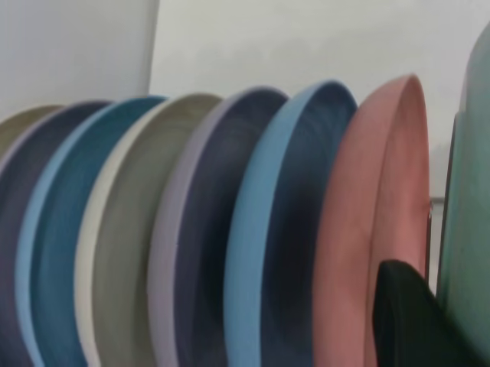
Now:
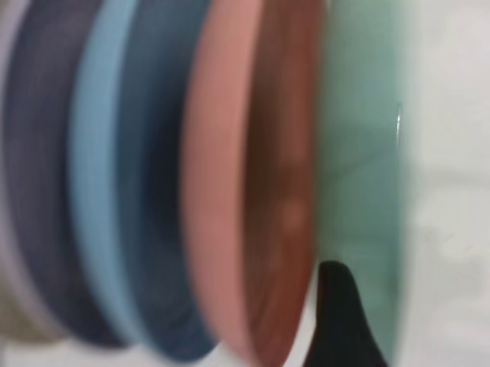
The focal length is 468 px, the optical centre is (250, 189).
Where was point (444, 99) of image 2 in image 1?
out of view
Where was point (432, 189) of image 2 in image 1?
out of view
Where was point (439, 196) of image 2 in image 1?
out of view
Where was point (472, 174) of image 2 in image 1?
out of view
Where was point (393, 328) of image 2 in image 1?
out of view
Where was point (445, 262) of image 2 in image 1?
out of view
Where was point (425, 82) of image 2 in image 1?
out of view
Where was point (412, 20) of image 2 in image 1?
out of view
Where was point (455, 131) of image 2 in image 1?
out of view
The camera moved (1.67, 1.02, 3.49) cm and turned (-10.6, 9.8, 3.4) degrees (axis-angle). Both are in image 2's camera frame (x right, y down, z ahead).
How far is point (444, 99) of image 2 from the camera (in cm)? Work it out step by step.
Match in image 1: out of view, so can't triangulate
Depth ≈ 30.9 cm
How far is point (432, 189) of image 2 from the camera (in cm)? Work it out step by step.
Match in image 1: out of view, so can't triangulate
Depth ≈ 31.5 cm
